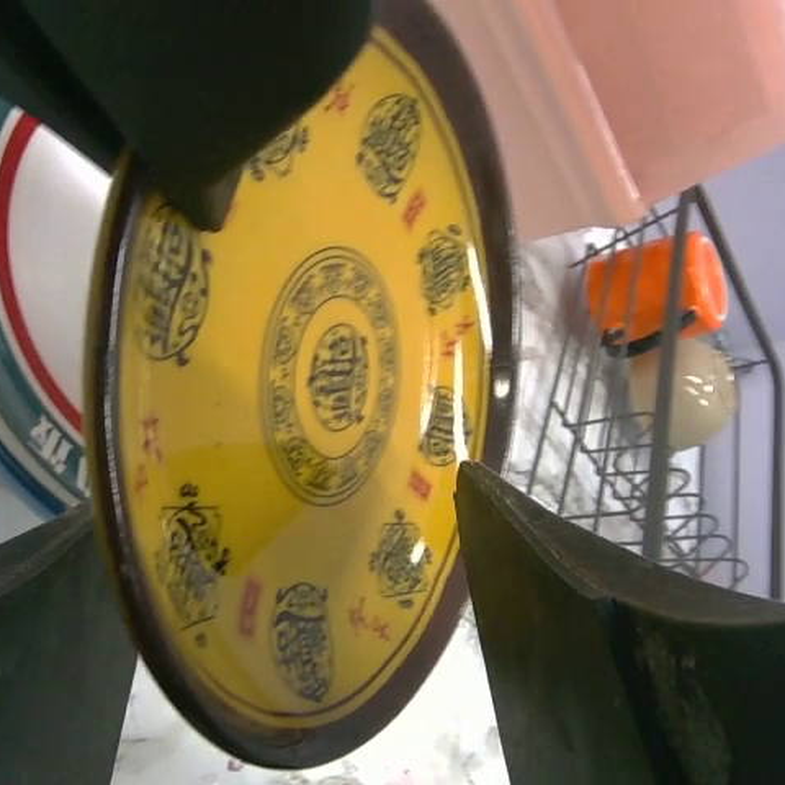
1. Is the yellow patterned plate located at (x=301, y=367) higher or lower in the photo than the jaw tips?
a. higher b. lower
a
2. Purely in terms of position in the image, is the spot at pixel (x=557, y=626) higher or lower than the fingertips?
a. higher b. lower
b
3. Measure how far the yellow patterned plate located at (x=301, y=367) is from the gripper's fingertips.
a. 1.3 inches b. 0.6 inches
a
